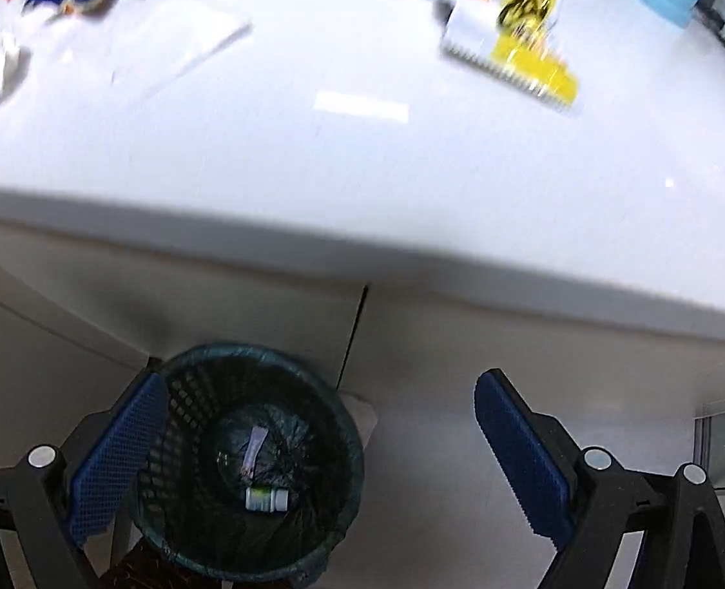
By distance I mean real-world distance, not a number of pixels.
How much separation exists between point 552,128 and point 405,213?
89mm

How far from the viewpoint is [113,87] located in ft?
0.47

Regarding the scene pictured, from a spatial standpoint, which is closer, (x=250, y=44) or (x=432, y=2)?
(x=250, y=44)

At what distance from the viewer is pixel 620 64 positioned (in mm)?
189

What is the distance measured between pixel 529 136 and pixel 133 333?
0.61 m

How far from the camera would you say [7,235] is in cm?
22.6

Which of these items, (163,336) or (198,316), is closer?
(198,316)

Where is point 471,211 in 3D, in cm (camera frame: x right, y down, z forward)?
(3.8, -2.8, 13.4)

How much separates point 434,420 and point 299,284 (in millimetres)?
770

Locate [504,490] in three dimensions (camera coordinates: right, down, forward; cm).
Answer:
(36.3, 48.8, 86.4)

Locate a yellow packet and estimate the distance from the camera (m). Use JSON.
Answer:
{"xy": [521, 39], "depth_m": 0.164}

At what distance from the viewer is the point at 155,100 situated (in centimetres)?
14.2

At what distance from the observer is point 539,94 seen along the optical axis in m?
0.16

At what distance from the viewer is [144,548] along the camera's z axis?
468 mm

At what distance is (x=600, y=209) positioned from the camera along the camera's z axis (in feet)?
0.46

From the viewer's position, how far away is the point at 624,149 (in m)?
0.16

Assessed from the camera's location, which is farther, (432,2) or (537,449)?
(432,2)

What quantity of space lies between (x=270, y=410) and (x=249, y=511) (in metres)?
0.18
